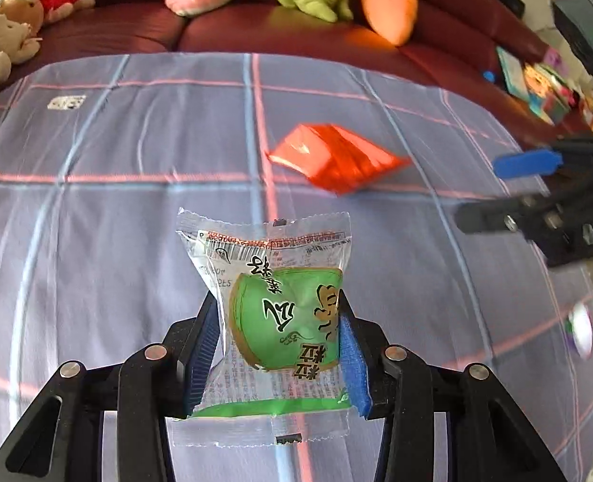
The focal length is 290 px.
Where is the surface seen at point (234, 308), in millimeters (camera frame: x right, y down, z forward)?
(-20, 22, 91)

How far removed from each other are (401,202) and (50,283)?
0.277 m

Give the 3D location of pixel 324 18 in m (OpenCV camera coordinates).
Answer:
(0.095, -0.640, 0.669)

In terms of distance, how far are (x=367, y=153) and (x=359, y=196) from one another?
1.67 inches

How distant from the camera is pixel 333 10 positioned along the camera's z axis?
2.399 feet

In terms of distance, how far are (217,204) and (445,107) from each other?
42.0 cm

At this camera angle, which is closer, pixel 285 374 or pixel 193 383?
pixel 193 383

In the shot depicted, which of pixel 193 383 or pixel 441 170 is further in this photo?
pixel 441 170

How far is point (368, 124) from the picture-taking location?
11.95 inches

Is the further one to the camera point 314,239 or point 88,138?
point 88,138

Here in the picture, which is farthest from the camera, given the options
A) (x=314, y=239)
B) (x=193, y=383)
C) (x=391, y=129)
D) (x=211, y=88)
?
(x=391, y=129)

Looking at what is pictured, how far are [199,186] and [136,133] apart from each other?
8.7 cm

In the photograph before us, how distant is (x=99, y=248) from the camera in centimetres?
15.7

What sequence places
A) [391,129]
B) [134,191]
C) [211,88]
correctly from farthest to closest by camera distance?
[391,129]
[211,88]
[134,191]

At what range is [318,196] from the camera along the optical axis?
0.225 meters

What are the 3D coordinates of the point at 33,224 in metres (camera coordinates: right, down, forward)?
(-0.187, -0.009, 0.147)

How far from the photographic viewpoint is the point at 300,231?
0.119 m

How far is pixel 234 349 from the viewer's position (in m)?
0.088

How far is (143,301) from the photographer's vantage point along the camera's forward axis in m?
0.150

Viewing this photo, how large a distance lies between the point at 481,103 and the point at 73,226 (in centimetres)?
106.9

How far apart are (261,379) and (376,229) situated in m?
0.163

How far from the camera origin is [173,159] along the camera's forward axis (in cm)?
21.0

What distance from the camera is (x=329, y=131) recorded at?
210mm
